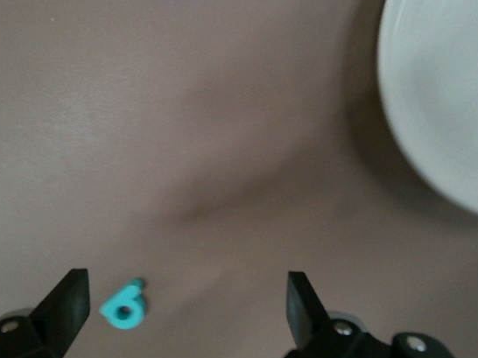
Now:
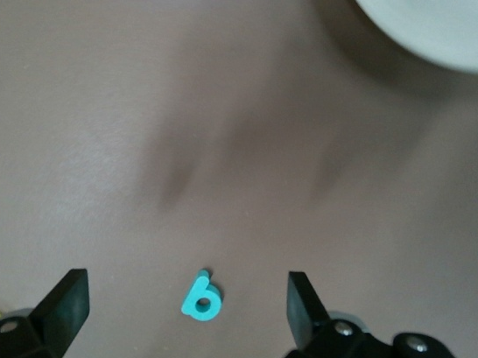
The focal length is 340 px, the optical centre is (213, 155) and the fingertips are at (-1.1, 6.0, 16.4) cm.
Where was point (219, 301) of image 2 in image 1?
[142, 314]
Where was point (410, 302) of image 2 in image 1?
out of view
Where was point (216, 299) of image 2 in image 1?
[140, 312]
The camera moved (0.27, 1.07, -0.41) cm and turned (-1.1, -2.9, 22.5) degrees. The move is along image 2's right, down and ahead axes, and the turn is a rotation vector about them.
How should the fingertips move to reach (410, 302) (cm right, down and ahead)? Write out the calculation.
Match in image 1: out of view, so can't triangulate
Depth ≈ 24.1 cm
Right of the camera ≈ 14.1 cm
Down from the camera ≈ 10.6 cm
From the fingertips = (right, down, depth) − fingertips = (14.1, 10.6, 24.1) − (-1.1, 6.0, 16.4) = (15.2, 4.6, 7.7) cm
Between the fingers? no
